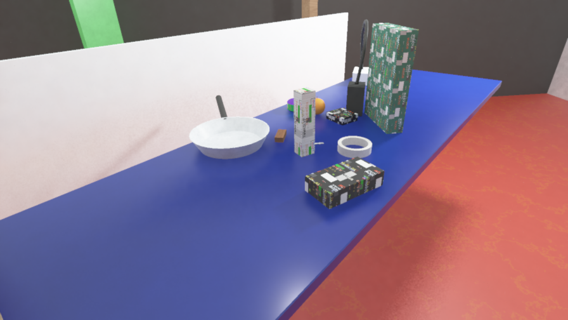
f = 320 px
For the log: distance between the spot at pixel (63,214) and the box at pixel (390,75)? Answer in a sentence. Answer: The spot at pixel (63,214) and the box at pixel (390,75) are 0.919m apart.
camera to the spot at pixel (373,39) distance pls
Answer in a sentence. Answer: The camera sees the spot at pixel (373,39) at a depth of 1.045m.
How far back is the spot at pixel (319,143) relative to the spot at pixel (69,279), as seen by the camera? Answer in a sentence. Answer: The spot at pixel (319,143) sits deeper in the scene than the spot at pixel (69,279), by 0.424m.
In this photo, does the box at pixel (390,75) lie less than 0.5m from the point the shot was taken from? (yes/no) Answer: No.
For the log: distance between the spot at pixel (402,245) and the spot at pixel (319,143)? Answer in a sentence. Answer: In the real scene, the spot at pixel (402,245) and the spot at pixel (319,143) are separated by 0.923m, point to point.
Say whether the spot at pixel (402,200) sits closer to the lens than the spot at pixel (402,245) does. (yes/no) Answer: No.
